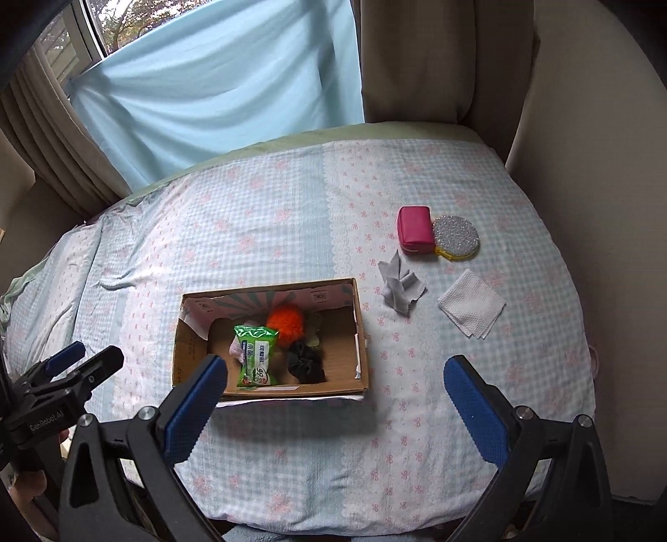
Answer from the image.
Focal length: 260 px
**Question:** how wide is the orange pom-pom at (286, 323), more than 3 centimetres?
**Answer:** yes

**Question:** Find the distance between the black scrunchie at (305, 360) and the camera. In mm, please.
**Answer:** 402 millimetres

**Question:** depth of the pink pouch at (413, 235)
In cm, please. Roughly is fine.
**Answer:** 48 centimetres

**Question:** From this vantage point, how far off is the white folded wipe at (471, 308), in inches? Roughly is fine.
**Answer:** 17 inches

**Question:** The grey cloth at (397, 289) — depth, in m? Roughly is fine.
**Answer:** 0.44 metres

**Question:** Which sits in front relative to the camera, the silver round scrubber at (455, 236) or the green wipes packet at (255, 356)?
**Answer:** the green wipes packet

